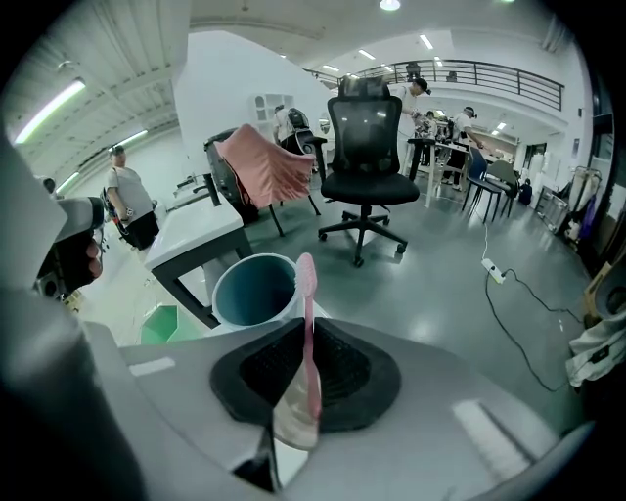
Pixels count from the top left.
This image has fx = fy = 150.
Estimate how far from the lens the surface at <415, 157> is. 669 millimetres
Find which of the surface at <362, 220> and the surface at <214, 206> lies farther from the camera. The surface at <362, 220>
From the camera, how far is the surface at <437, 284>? 716 millimetres
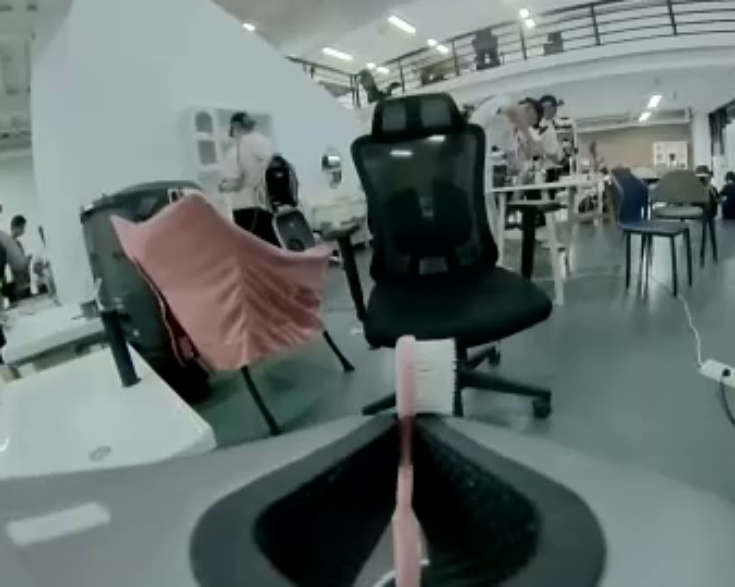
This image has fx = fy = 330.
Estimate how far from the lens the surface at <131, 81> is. 2255 millimetres
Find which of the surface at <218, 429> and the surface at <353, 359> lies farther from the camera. The surface at <353, 359>
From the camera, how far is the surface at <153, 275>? 1031 millimetres
